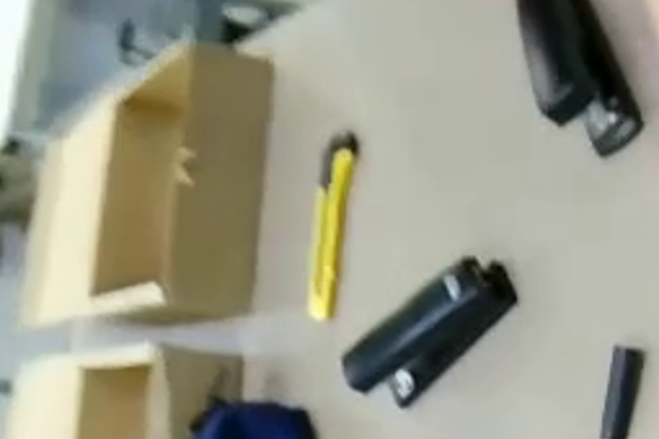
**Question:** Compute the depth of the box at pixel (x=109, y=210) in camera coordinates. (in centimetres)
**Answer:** Approximately 96.7 centimetres.

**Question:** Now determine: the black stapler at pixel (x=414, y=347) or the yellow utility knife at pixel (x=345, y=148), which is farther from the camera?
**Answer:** The yellow utility knife.

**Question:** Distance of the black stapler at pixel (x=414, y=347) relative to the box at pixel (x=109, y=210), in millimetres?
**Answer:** Approximately 481 millimetres.

